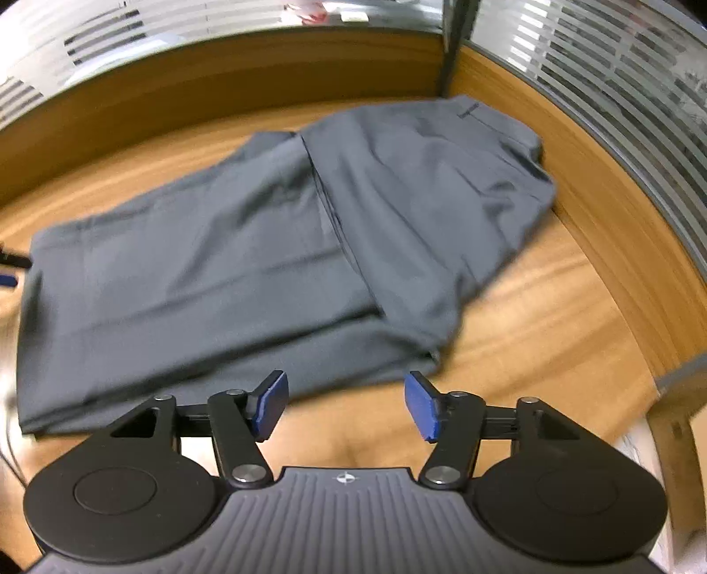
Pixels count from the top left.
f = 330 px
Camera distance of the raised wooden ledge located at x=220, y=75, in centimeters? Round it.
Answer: 36 cm.
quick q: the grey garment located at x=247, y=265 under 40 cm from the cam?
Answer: Yes.
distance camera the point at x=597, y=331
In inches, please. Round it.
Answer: 11 in.
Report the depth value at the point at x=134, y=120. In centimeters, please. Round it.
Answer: 35 cm.
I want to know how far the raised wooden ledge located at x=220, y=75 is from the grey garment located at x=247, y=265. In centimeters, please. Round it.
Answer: 31 cm.
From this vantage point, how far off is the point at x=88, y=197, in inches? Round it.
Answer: 13 in.
